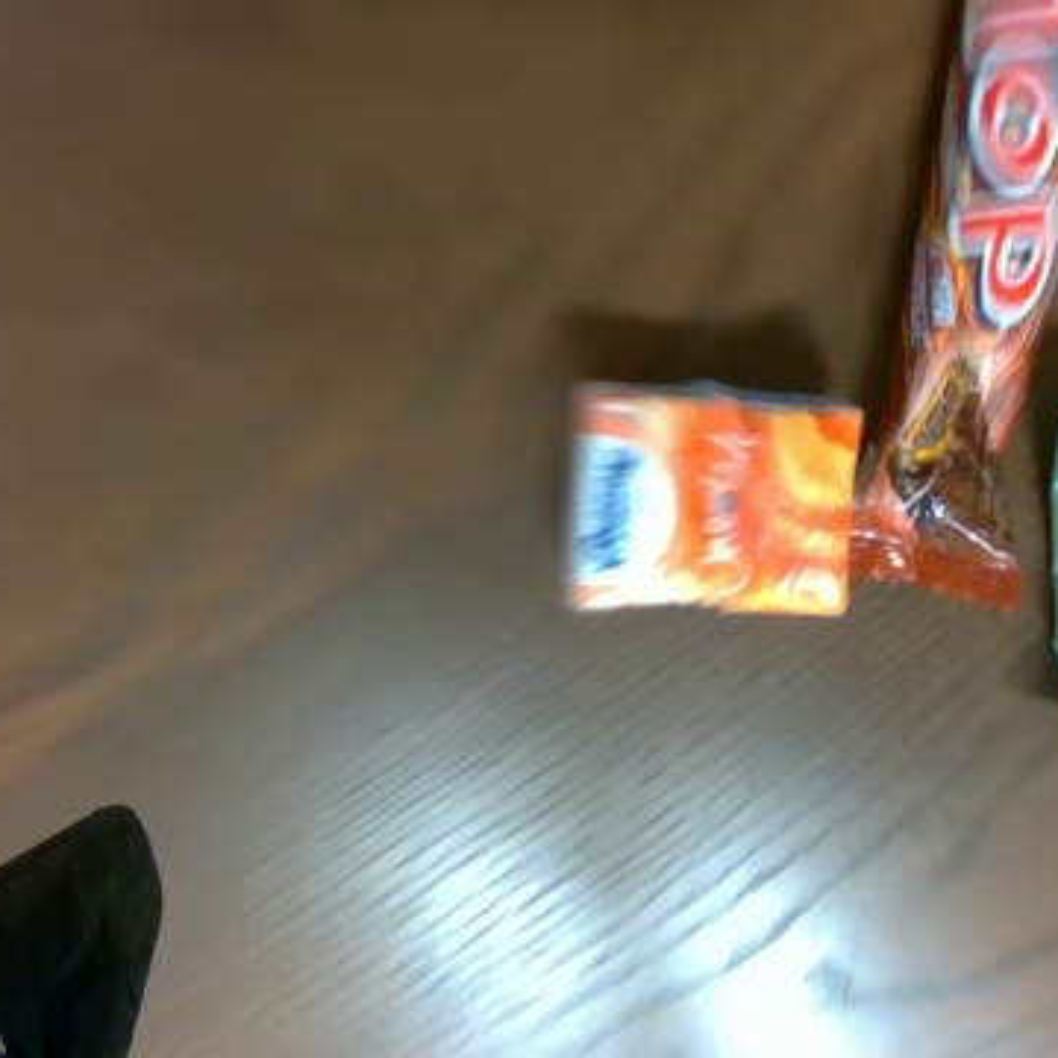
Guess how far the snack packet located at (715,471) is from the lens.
The depth is 25.0cm.
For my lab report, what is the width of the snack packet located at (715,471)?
Somewhere near 7.2cm.
